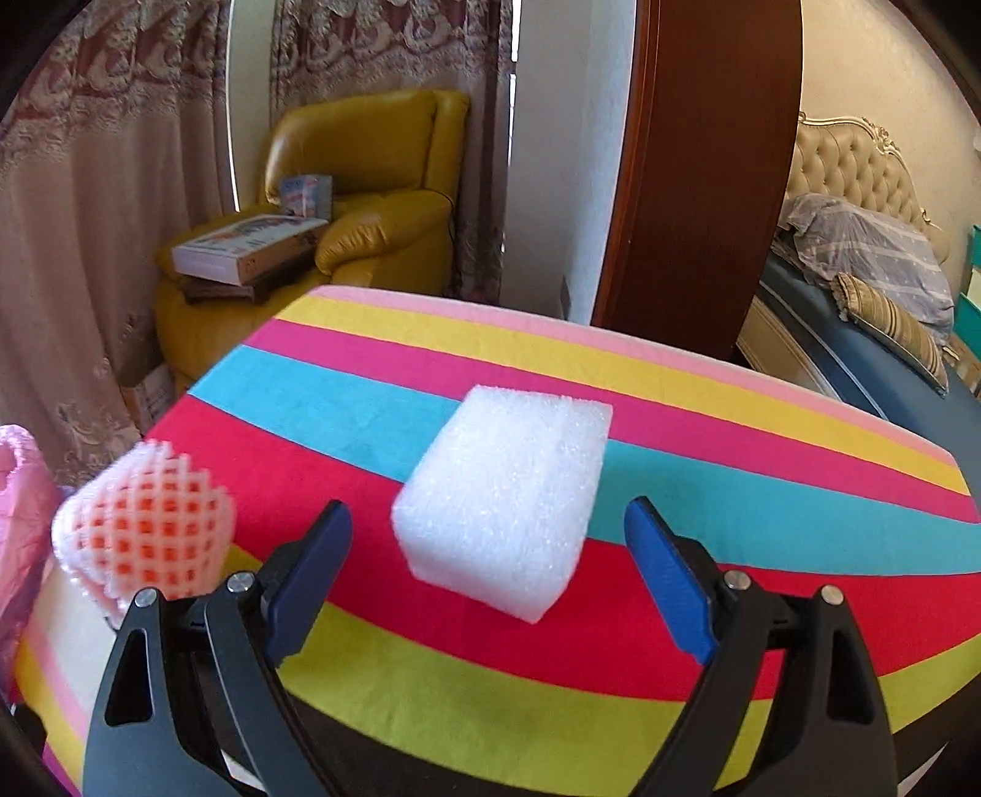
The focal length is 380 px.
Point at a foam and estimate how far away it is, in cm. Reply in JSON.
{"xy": [492, 513], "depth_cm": 9.5}
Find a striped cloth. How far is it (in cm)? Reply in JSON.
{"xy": [798, 488], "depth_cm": 16.7}
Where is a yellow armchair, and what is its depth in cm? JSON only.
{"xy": [390, 151], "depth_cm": 105.4}
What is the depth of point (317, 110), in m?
1.009
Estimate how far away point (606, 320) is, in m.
0.594
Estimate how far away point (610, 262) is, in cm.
54.7
